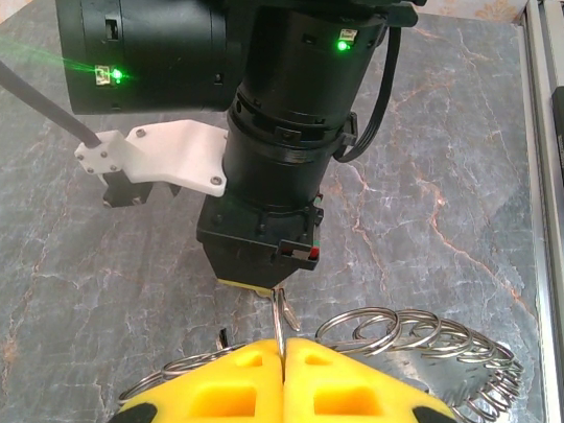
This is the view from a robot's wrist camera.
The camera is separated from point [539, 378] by 27.1 cm.
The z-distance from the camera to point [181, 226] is 35.6 cm.
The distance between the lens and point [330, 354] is 8.2 cm.
